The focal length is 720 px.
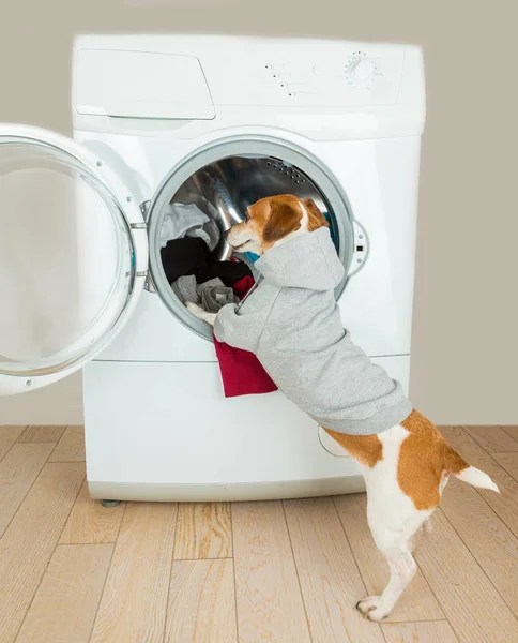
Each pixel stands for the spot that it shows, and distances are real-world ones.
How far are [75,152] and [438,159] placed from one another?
129 cm

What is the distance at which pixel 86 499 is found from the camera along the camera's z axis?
6.05 feet

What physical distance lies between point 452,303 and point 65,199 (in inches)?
53.9

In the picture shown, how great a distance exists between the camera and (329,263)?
4.72ft

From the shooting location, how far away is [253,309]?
1.45 meters

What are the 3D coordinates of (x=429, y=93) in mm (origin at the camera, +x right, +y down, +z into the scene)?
(531, -708, 2230)

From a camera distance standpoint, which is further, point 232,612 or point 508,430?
point 508,430

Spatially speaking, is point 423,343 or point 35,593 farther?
point 423,343

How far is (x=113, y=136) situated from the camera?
154 cm

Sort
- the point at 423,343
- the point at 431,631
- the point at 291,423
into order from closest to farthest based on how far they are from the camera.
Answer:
the point at 431,631 → the point at 291,423 → the point at 423,343

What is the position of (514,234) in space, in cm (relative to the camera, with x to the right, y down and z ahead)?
(83, -28, 233)

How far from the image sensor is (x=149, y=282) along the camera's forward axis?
5.23 feet

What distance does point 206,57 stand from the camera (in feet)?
5.05

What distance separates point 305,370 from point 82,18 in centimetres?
138

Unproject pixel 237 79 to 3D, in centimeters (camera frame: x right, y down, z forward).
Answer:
(-5, -52, 155)

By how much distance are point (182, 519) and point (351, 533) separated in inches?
16.1

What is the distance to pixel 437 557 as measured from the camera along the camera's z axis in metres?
1.59

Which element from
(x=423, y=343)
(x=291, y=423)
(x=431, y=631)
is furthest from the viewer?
(x=423, y=343)

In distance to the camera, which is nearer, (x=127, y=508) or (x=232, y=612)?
(x=232, y=612)

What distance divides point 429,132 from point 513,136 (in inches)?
10.7

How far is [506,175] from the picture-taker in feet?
7.52

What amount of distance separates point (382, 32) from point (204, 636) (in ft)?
5.79

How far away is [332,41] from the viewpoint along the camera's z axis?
62.5 inches
